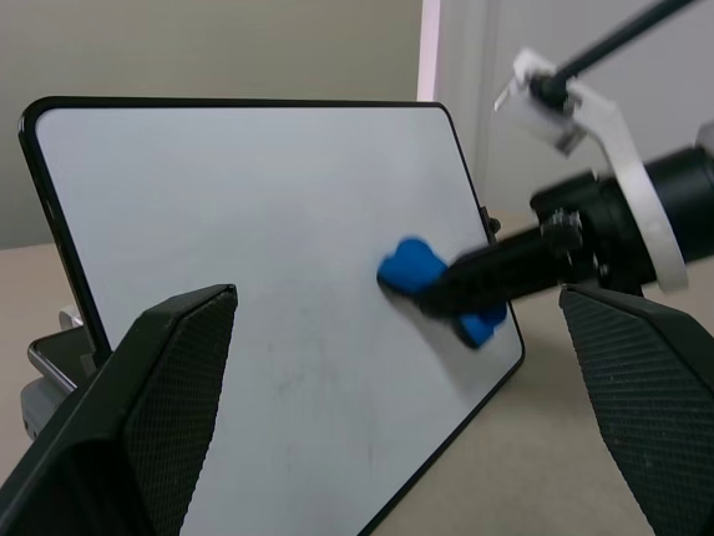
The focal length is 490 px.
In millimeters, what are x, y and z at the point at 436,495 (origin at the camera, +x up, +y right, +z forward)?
(-114, 40, 247)

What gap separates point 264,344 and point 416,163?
0.175 m

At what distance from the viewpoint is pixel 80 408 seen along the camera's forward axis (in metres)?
0.060

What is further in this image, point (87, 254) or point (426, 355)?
point (426, 355)

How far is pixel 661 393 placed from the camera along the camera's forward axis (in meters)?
0.072

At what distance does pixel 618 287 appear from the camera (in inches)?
8.33

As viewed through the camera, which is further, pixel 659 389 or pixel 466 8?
pixel 466 8

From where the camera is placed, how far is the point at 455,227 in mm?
342

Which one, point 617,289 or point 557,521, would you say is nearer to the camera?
point 617,289

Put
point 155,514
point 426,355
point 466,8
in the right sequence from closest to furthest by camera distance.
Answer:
point 155,514 < point 426,355 < point 466,8

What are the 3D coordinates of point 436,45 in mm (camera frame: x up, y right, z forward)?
(468, 167, 1023)

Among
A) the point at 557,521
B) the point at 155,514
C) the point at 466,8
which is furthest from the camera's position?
the point at 466,8

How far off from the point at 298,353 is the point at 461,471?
121mm

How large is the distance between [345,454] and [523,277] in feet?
0.367

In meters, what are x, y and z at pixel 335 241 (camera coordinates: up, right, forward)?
(0.013, -0.011, 0.245)

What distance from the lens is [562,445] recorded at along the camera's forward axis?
286mm

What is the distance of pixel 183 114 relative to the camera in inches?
7.66

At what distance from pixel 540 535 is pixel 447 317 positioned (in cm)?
10.8

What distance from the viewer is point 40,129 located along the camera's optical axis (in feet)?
0.504

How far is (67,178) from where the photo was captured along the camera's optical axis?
0.157 meters

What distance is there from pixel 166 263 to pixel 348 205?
110 millimetres

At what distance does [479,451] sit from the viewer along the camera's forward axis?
0.914 feet

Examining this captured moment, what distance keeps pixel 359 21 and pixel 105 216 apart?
850mm
